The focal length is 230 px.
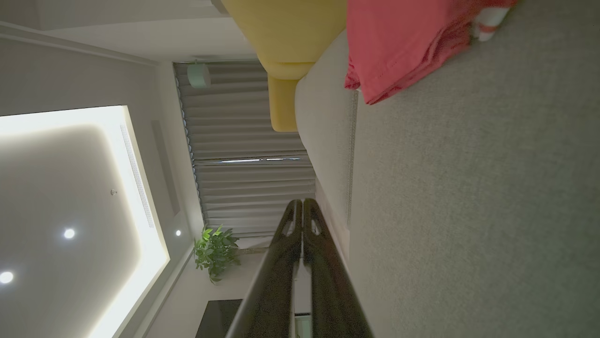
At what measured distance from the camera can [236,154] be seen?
3.722 meters

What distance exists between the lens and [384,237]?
0.831 feet

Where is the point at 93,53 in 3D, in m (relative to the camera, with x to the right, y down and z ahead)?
(-1.944, -1.259, 2.070)

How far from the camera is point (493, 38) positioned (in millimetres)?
116

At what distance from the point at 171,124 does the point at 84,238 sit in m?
1.912

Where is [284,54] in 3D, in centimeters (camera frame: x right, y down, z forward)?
(-7.9, -64.8, 111.9)

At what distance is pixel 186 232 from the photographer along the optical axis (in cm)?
401.8

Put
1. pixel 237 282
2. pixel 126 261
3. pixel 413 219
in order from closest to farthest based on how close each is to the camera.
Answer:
pixel 413 219 → pixel 126 261 → pixel 237 282

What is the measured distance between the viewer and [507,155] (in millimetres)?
114

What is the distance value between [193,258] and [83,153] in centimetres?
223.1

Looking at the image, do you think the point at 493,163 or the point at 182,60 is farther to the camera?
the point at 182,60

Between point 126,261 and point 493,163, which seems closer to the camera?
point 493,163

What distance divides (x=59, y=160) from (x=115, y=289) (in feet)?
5.031

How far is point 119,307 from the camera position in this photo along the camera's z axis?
2499mm

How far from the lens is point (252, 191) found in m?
3.981

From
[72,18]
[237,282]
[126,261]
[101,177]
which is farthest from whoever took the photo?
[237,282]

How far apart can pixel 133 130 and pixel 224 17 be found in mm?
2038

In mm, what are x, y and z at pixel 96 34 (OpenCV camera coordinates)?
(-1532, -1153, 1644)

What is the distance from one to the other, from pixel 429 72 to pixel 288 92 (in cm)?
260.1

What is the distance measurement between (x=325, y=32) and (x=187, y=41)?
193.5 cm

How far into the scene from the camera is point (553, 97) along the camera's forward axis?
0.301 ft

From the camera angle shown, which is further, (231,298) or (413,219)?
(231,298)

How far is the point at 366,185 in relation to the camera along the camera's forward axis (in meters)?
0.308
